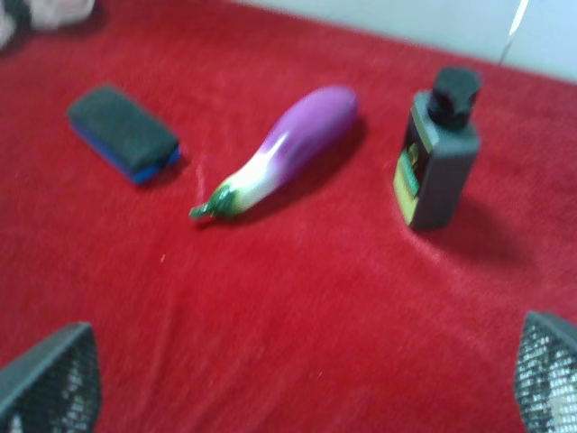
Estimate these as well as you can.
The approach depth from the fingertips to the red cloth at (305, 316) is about 25 centimetres.
